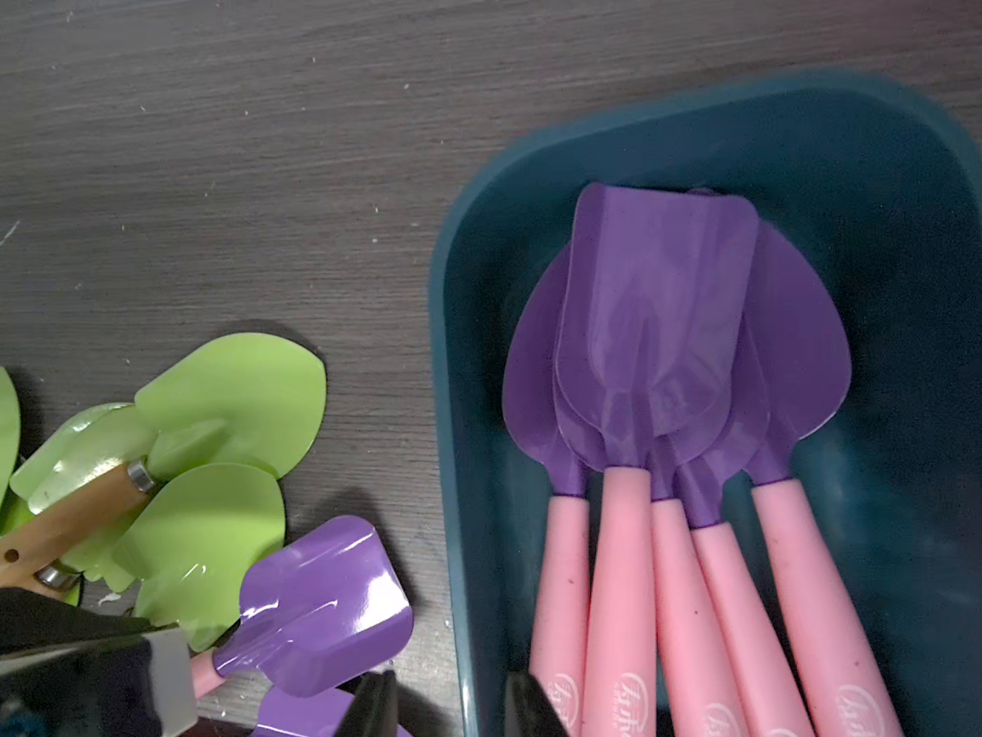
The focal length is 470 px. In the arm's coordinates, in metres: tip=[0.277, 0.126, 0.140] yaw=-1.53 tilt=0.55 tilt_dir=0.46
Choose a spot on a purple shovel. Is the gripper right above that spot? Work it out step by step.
Purple shovel: pixel (791, 312)
Spot straight below the gripper: (527, 557)
Error right in the picture ≈ 0.099 m
Error up in the picture ≈ 0.094 m
Picture right, in the arm's axes = (cos(yaw), sin(yaw)) = (cos(-1.53), sin(-1.53)) = (0.041, -0.999)
Picture up, in the arm's axes = (-sin(yaw), cos(yaw)) = (0.999, 0.041)
Move = error right · picture right + error up · picture up = 0.099 · (0.041, -0.999) + 0.094 · (0.999, 0.041) = (0.098, -0.095) m
New position = tip + move = (0.277, 0.126) + (0.098, -0.095) = (0.375, 0.031) m
Distance to move = √(0.098² + (-0.095)²) = 0.136 m
Lined up (within 0.02 m)? 0.136 ≥ 0.02, so no
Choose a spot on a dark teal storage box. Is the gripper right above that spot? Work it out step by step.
Dark teal storage box: pixel (847, 156)
Spot straight below the gripper: (527, 557)
Error right in the picture ≈ 0.104 m
Error up in the picture ≈ 0.132 m
Picture right, in the arm's axes = (cos(yaw), sin(yaw)) = (cos(-1.53), sin(-1.53)) = (0.041, -0.999)
Picture up, in the arm's axes = (-sin(yaw), cos(yaw)) = (0.999, 0.041)
Move = error right · picture right + error up · picture up = 0.104 · (0.041, -0.999) + 0.132 · (0.999, 0.041) = (0.136, -0.098) m
New position = tip + move = (0.277, 0.126) + (0.136, -0.098) = (0.413, 0.028) m
Distance to move = √(0.136² + (-0.098)²) = 0.168 m
Lined up (within 0.02 m)? 0.168 ≥ 0.02, so no
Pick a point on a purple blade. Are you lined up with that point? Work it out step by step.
Purple blade: pixel (326, 618)
Spot straight below the gripper: (527, 557)
Error right in the picture ≈ -0.095 m
Error up in the picture ≈ -0.032 m
Picture right, in the arm's axes = (cos(yaw), sin(yaw)) = (cos(-1.53), sin(-1.53)) = (0.041, -0.999)
Picture up, in the arm's axes = (-sin(yaw), cos(yaw)) = (0.999, 0.041)
Move = error right · picture right + error up · picture up = -0.095 · (0.041, -0.999) + (-0.032) · (0.999, 0.041) = (-0.036, 0.094) m
New position = tip + move = (0.277, 0.126) + (-0.036, 0.094) = (0.241, 0.220) m
Distance to move = √((-0.036)² + 0.094²) = 0.101 m
Lined up (within 0.02 m)? 0.101 ≥ 0.02, so no
